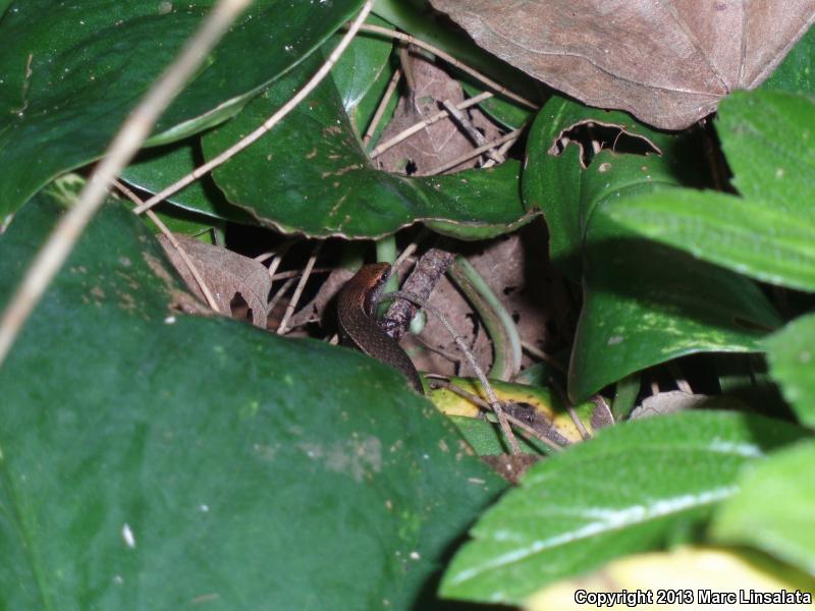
[request] Work out how far the skink seen at <366, 323> is from the camera's viewpoint. A rough figure will do.
[reply] ~16 inches
[request] Checking: how far is the green leaf seen at <346, 177> from my camera right now? A rough figure will do.
[reply] ~14 inches
